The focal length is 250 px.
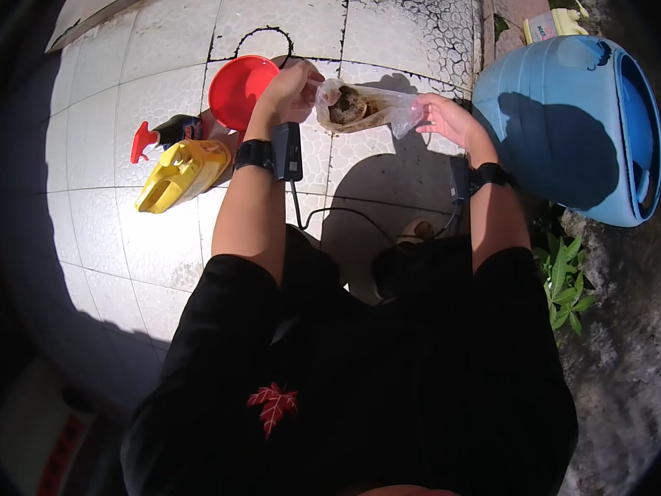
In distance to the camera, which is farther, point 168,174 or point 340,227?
point 340,227

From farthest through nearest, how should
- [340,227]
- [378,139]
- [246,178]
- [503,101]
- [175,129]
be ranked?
[340,227] > [378,139] > [175,129] > [503,101] > [246,178]

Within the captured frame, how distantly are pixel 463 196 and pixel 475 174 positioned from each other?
4.1cm

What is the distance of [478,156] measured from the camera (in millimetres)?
331

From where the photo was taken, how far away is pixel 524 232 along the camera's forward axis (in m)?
0.260

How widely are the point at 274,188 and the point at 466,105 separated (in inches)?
26.00

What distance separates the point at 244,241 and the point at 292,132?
13.9 centimetres

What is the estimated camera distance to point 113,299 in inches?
33.90

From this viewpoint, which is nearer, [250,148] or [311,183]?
[250,148]

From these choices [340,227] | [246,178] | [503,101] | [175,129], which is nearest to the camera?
[246,178]

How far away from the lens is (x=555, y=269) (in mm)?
375

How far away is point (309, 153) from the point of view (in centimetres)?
66.3

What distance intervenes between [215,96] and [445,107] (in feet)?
1.726

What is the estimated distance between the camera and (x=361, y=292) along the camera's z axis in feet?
2.701

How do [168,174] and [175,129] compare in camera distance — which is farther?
[175,129]

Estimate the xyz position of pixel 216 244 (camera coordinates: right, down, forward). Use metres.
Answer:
(-0.135, -0.004, 0.280)

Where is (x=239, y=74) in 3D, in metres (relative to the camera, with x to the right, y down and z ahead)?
(-0.236, -0.459, 0.524)

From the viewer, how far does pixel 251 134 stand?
291 mm

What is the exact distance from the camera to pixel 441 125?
400 mm

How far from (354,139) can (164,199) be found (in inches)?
19.96

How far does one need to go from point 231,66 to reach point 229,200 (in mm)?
458

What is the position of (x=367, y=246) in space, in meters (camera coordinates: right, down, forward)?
(0.108, -0.004, 0.748)

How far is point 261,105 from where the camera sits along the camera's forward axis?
0.970 ft
